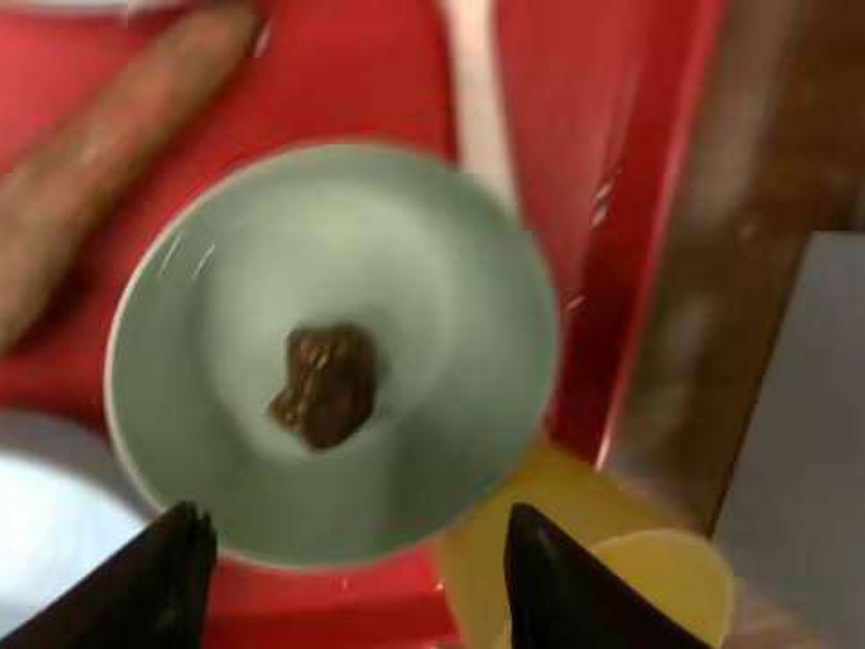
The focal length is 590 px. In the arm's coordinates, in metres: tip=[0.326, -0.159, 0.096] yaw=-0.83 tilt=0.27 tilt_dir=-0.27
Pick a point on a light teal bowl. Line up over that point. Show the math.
Light teal bowl: at (345, 235)
Going straight down, the gripper lands at: (285, 336)
Offset right in the image ≈ 0.020 m
Offset up in the image ≈ 0.032 m
Image right, in the arm's axes = (cos(yaw), sin(yaw)) = (cos(-0.83), sin(-0.83)) = (0.675, -0.738)
Image up, in the arm's axes = (-sin(yaw), cos(yaw)) = (0.738, 0.675)
Move = offset right × image right + offset up × image up = 0.020 × (0.675, -0.738) + 0.032 × (0.738, 0.675) = (0.037, 0.007) m
Target = tip + move = (0.326, -0.159) + (0.037, 0.007) = (0.363, -0.152) m
Distance to move = √(0.037² + 0.007²) = 0.038 m
Already lined up (within 0.02 m)? 0.038 ≥ 0.02, so no
